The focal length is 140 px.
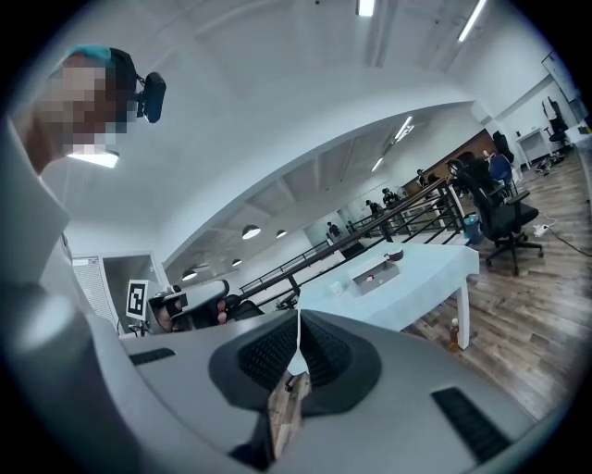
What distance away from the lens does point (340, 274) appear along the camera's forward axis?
1.217m

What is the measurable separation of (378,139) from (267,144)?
4835 mm

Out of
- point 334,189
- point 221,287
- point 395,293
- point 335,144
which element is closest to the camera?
point 221,287

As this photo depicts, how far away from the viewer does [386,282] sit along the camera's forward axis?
65.5 centimetres

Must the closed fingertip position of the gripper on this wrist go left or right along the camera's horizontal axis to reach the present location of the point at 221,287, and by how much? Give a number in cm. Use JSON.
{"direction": "left", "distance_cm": 10.6}

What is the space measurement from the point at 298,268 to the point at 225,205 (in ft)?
4.378

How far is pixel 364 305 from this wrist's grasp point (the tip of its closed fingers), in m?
0.633

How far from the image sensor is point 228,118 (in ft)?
5.796

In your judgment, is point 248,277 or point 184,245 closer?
point 184,245

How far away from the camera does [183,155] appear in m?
1.869

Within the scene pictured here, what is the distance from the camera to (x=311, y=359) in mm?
82

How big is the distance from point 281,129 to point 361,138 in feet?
11.772

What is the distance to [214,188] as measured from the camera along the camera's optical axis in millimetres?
1862

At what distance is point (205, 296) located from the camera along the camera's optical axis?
6.79 inches

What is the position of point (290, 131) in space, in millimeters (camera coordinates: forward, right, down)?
(1699, -84, -1531)

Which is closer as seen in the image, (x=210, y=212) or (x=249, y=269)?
(x=210, y=212)

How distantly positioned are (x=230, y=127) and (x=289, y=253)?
5648 mm

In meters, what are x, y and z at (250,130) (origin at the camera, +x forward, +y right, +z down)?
(1.777, -0.722, -1.693)

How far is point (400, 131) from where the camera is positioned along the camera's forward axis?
3.384m

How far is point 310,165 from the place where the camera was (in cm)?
449.9

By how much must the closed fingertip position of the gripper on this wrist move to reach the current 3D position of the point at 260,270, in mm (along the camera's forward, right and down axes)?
(6670, -1822, 1533)

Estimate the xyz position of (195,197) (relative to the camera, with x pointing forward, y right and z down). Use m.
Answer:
(1.918, -1.637, -0.674)

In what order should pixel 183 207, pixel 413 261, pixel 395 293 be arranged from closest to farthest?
pixel 395 293 → pixel 413 261 → pixel 183 207

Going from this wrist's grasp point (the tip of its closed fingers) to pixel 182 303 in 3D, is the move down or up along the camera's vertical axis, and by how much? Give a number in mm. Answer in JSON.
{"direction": "down", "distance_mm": 39}

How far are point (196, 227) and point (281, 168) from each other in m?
1.578

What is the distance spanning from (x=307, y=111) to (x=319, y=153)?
73.8cm
